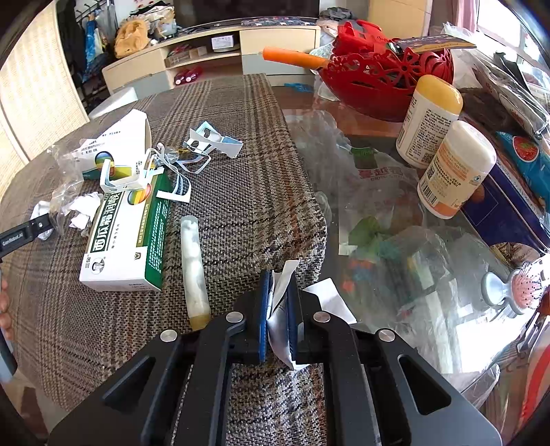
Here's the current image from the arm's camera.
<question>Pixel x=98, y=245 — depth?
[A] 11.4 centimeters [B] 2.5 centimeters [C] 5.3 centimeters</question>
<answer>[A] 11.4 centimeters</answer>
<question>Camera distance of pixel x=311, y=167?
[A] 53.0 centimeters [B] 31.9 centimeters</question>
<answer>[B] 31.9 centimeters</answer>
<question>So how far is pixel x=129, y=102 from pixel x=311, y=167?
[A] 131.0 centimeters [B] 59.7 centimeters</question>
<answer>[A] 131.0 centimeters</answer>
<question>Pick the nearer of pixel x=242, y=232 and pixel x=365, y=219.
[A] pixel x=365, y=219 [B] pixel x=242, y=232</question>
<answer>[B] pixel x=242, y=232</answer>
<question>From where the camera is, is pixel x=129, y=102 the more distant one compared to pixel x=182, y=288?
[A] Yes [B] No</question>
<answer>[A] Yes</answer>
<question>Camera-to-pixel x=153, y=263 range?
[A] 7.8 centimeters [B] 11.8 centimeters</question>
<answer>[B] 11.8 centimeters</answer>
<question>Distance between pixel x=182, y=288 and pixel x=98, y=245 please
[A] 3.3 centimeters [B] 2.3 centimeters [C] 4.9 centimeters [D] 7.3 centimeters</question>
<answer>[D] 7.3 centimeters</answer>
